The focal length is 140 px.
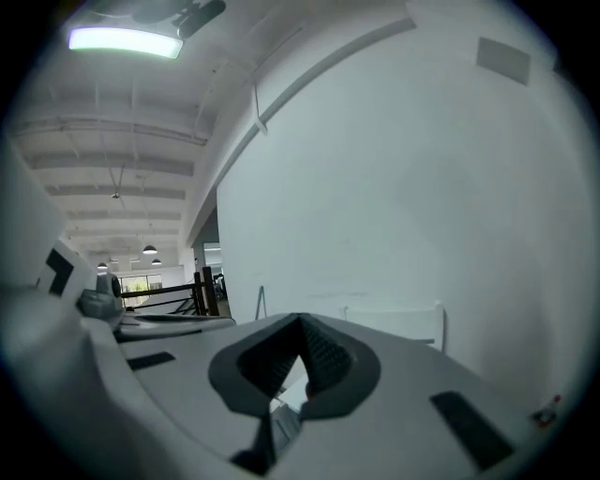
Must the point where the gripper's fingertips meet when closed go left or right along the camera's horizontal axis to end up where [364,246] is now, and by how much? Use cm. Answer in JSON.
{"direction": "right", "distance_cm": 23.2}

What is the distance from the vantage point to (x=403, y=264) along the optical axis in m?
0.39

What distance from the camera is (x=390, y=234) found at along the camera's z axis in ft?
1.37

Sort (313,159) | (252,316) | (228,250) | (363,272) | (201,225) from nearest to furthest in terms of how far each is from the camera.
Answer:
(363,272), (313,159), (252,316), (228,250), (201,225)

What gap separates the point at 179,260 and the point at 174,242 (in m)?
0.81

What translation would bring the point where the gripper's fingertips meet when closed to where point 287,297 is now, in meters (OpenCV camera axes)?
(-0.066, 0.250, 0.632)

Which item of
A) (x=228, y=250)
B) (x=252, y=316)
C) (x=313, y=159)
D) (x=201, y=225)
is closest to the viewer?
(x=313, y=159)

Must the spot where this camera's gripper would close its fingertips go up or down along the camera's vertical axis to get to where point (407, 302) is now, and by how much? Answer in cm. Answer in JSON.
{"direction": "down", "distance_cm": 14.2}

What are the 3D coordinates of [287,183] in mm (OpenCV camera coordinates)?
(-72, -317, 728)

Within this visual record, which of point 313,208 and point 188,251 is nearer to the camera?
point 313,208

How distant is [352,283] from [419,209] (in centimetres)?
34.2

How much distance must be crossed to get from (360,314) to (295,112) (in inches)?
43.34

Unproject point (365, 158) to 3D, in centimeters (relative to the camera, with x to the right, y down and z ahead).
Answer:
(24.1, -31.2, 45.9)

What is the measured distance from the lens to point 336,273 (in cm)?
55.2

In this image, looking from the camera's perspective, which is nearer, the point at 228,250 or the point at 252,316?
the point at 252,316

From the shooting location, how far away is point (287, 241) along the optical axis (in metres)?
0.73

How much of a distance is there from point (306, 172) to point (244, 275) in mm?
858

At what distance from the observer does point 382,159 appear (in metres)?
0.42

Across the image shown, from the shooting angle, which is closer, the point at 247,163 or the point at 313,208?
the point at 313,208

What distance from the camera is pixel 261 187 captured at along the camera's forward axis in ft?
2.92

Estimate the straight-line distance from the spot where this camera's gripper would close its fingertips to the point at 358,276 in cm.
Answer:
44.9

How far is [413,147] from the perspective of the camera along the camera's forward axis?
1.121ft

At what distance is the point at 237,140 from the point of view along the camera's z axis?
1.05 meters

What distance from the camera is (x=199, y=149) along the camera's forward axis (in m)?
2.24

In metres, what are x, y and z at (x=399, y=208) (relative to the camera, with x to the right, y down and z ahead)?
(0.319, -0.108, 0.395)

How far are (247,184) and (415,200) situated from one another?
1051 mm

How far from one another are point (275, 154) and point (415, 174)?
2.527 ft
